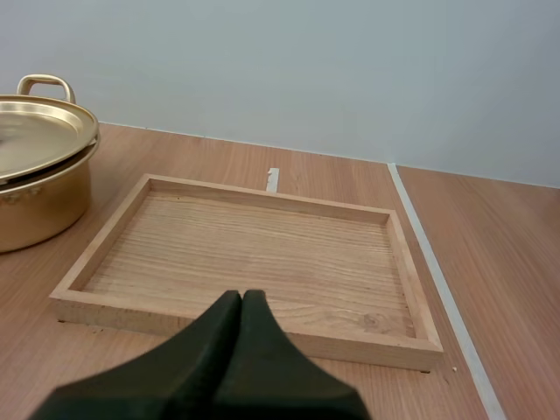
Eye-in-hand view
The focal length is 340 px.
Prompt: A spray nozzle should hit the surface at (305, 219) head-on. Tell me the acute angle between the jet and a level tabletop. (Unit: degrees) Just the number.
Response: 86

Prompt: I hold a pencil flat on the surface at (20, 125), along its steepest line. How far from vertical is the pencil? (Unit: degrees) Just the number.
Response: 79

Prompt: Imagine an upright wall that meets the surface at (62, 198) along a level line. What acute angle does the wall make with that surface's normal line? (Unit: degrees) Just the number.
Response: 79

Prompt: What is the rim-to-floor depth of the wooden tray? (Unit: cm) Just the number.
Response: 1.7

